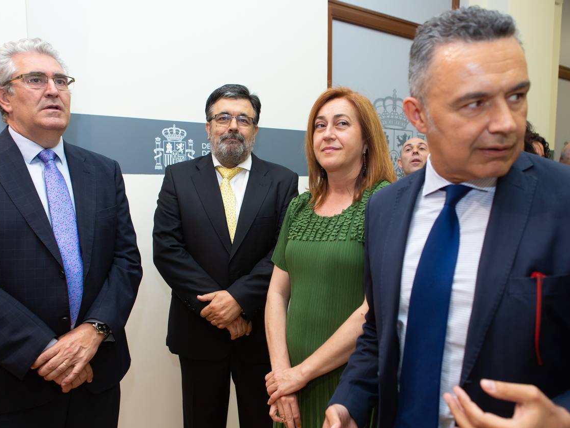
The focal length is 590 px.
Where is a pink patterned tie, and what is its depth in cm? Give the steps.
Position in the image: (64, 229)
Edge pixels: (49, 149), (72, 326)
Size in pixels = √((72 − 49)² + (326 − 149)²) = 178 px
True size ≈ 43.3 cm
Distance from the camera = focal length × true size ÷ size in pixels = 590 × 43.3 ÷ 178 = 143.5 cm
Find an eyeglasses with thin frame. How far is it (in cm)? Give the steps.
Position in the image: (42, 81)
Edge pixels: (6, 81), (75, 80)
Size in pixels = √((75 − 6)² + (81 − 80)²) = 69 px
True size ≈ 16.8 cm
Distance from the camera = focal length × true size ÷ size in pixels = 590 × 16.8 ÷ 69 = 143.7 cm
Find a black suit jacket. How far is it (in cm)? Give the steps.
Position in the image: (214, 253)
Edge pixels: (206, 359), (253, 154)
Size in pixels = √((253 − 206)² + (359 − 154)²) = 210 px
True size ≈ 62.8 cm
Distance from the camera = focal length × true size ÷ size in pixels = 590 × 62.8 ÷ 210 = 176.4 cm
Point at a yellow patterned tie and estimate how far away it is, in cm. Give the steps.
Position in the image: (228, 197)
Edge pixels: (226, 168), (232, 242)
Size in pixels = √((232 − 226)² + (242 − 168)²) = 74 px
True size ≈ 23.1 cm
Distance from the camera = focal length × true size ÷ size in pixels = 590 × 23.1 ÷ 74 = 184.2 cm
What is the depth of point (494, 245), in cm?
89.0
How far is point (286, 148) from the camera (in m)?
2.341
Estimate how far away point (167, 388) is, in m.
2.061
